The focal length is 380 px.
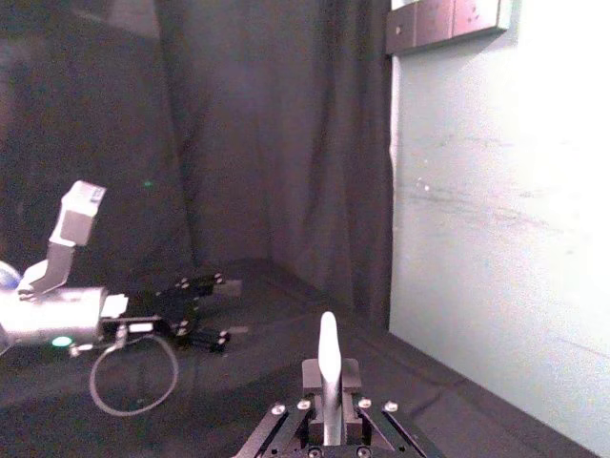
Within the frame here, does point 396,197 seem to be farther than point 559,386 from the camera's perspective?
Yes

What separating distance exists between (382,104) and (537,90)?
323 mm

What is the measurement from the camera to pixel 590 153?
0.58m

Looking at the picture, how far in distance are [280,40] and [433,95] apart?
0.35 metres

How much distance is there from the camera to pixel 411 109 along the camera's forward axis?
33.61 inches

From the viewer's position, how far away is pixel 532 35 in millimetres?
619

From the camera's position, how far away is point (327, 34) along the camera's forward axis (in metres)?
0.82

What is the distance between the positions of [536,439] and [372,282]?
59.2 cm

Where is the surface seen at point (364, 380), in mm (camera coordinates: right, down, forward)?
(77, 193, 478)

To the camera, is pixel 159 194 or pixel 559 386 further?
pixel 159 194

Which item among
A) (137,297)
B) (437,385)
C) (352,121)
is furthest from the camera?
(352,121)

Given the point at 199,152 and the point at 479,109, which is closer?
the point at 479,109

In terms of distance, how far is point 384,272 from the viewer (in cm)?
94.6

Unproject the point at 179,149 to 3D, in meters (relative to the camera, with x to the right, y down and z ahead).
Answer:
(-0.267, -0.171, 0.800)

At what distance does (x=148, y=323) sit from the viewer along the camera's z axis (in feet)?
1.31

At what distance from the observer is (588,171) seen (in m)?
0.58

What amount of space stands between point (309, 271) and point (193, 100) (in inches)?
19.26

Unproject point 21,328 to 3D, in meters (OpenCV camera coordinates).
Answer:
(-0.275, 0.096, 0.361)

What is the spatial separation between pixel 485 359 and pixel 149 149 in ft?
2.72

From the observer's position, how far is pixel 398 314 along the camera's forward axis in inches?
38.68

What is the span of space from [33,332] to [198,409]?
190 millimetres

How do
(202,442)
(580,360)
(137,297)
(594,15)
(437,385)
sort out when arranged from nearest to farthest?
(202,442) < (137,297) < (437,385) < (594,15) < (580,360)

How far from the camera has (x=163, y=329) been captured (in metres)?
0.41
